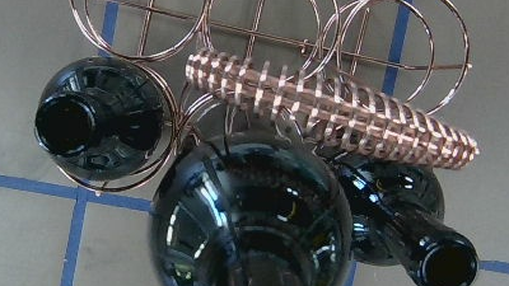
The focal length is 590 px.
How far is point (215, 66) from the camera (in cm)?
17.2
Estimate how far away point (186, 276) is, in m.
0.191
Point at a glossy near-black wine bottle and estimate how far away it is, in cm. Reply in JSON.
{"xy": [99, 113], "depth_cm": 23.7}
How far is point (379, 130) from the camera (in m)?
0.173
